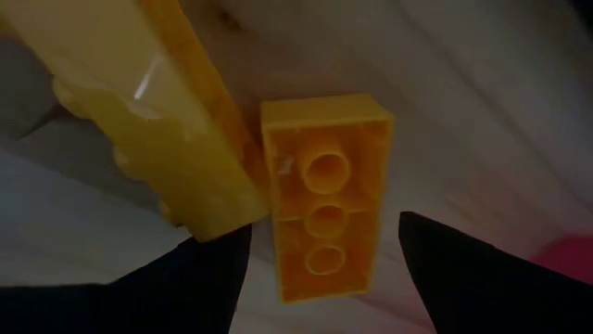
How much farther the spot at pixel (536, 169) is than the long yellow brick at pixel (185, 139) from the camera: two inches.
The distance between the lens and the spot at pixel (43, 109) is three inches.
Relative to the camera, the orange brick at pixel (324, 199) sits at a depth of three inches.
